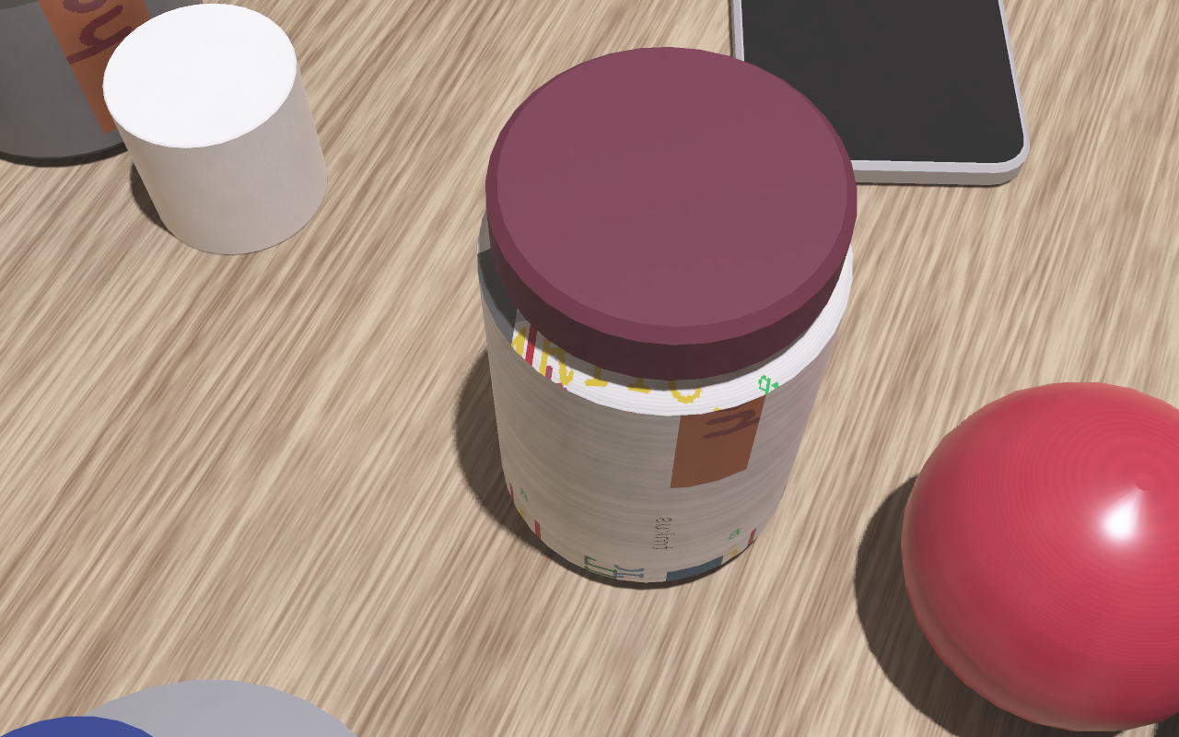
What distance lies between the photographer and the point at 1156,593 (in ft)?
0.701

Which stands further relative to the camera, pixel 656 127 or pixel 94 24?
pixel 94 24

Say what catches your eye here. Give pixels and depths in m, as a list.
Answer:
- ball (1054, 555): 0.218 m

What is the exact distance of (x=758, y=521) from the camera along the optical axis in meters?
0.268

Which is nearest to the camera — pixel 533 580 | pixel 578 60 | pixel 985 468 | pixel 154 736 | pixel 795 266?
pixel 154 736

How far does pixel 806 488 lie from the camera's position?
0.951 feet

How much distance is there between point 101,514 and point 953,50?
247 mm

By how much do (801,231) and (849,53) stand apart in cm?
16.3

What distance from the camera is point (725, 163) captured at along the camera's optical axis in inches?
8.09

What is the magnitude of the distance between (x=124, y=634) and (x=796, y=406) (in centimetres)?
15.3

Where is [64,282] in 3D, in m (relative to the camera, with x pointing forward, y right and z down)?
(0.317, -0.130, -0.021)

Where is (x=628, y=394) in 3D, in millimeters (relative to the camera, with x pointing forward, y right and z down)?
(205, 6, 4)

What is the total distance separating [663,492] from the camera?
0.232m

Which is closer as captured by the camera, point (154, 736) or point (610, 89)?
point (154, 736)

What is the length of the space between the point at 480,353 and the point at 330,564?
0.204 ft

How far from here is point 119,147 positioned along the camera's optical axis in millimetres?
338

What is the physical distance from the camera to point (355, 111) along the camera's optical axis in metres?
0.344

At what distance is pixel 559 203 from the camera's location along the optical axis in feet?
0.661
